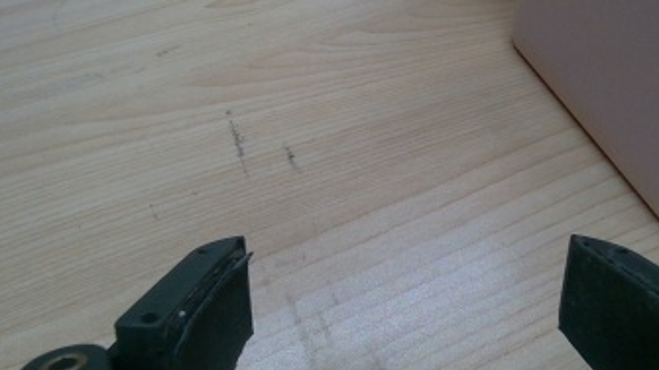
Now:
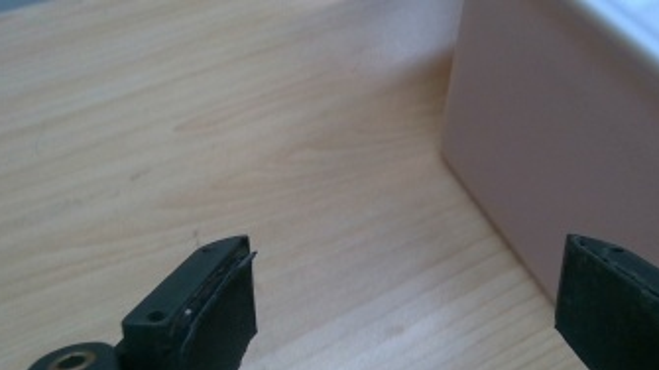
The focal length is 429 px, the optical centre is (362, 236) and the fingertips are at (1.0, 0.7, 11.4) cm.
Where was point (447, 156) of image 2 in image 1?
[519, 43]
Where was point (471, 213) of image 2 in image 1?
[546, 104]
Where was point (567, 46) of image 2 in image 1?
out of view
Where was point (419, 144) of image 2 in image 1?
[487, 30]
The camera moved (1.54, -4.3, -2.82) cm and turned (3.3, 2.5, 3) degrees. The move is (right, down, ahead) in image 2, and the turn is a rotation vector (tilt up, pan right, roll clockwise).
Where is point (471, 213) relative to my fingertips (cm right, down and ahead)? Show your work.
Same point in image 1: (546, 104)
Lens distortion: small
With the camera's turn undone = (546, 104) rotated by (-3.3, -2.5, -3) degrees = (515, 124)
Disparity in y = 124 - 213 = -89 px
Pixels from centre = 124 - 236 = -112 px
Depth = (focal length * move down - pixels from centre * move ahead) / disparity = (429 * (-4.3) - (-112) * (-2.82)) / (-89) = (-1844.7 - 315.84) / (-89) = -2160.54 / (-89) = 24.3 cm
Right of the camera = (x - centre x) * depth / focal length = (471 - 362) * 24.3 / 429 = 6.2 cm
Down from the camera = (y - centre y) * depth / focal length = (213 - 236) * 24.3 / 429 = -1.3 cm
From the fingertips = (right, down, depth) - fingertips = (6.2, -1.3, 24.3) - (1.0, 0.7, 11.4) = (5.2, -2.0, 12.9) cm
Is that point where the fingertips would close? no
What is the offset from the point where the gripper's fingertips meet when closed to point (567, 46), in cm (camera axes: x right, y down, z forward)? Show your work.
Same point in image 1: out of view, so can't triangulate
Depth ≈ 13.7 cm
Right of the camera = (x - centre x) * depth / focal length = (567 - 362) * 13.7 / 429 = 6.5 cm
Down from the camera = (y - centre y) * depth / focal length = (46 - 236) * 13.7 / 429 = -6.1 cm
From the fingertips = (right, down, depth) - fingertips = (6.5, -6.1, 13.7) - (1.0, 0.7, 11.4) = (5.5, -6.8, 2.3) cm
Is that point where the fingertips would close? no
